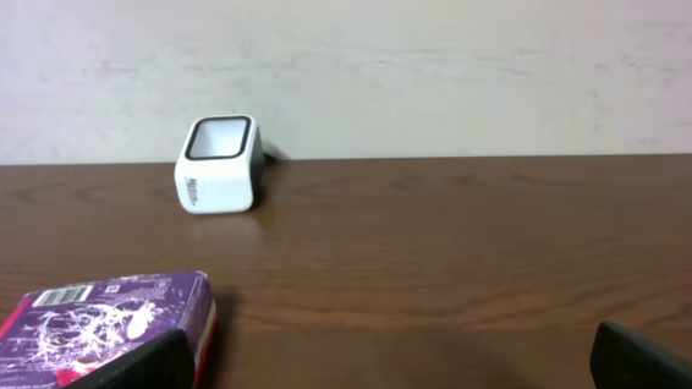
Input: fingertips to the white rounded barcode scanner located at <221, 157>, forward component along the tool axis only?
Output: about 37.3 cm
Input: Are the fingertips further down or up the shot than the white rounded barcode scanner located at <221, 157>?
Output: down
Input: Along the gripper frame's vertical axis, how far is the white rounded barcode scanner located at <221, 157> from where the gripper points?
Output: down: 5.4 cm
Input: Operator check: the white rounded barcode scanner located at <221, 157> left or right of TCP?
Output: left
